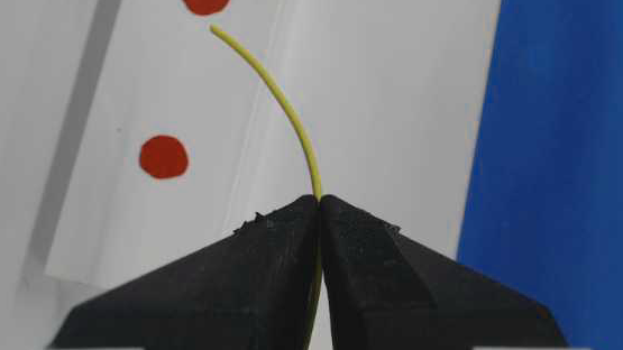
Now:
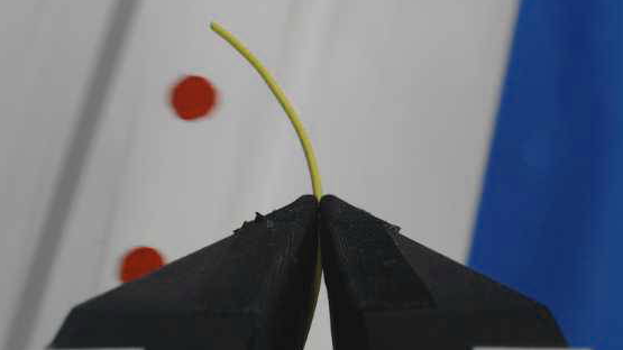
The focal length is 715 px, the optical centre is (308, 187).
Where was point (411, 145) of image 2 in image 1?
[419, 49]
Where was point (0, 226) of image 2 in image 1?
[23, 120]
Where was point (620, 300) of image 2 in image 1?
[621, 200]
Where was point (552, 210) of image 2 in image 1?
[556, 114]
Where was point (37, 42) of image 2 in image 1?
out of view
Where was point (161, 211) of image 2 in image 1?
[178, 101]
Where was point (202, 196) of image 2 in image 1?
[218, 88]
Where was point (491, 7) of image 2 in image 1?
out of view
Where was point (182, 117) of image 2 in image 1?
[198, 12]
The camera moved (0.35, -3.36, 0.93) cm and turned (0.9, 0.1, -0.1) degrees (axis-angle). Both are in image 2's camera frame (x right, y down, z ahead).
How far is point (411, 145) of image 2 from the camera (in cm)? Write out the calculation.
Same point in image 1: (419, 49)
Lens distortion: small
Corrected for the turn = (419, 49) rotated by (-0.9, -0.1, 0.1) degrees = (418, 61)
Parallax in y = 61 − 145 = -84 px
Pixels from centre = 61 − 187 = -126 px
Depth = (focal length × move down − pixels from centre × move ahead) ÷ parallax = (715 × (-3.36) − (-126) × 0.93) ÷ (-84) = (-2402.4 − (-117.18)) ÷ (-84) = -2285.22 ÷ (-84) = 27.2 cm
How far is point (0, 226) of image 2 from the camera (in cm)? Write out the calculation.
Same point in image 1: (23, 120)
Lens distortion: small
Corrected for the turn = (23, 120) rotated by (-0.9, -0.1, 0.1) degrees = (22, 131)
Parallax in y = 131 − 226 = -95 px
Pixels from centre = 131 − 187 = -56 px
Depth = (focal length × move down − pixels from centre × move ahead) ÷ parallax = (715 × (-3.36) − (-56) × 0.93) ÷ (-95) = (-2402.4 − (-52.08)) ÷ (-95) = -2350.32 ÷ (-95) = 24.7 cm
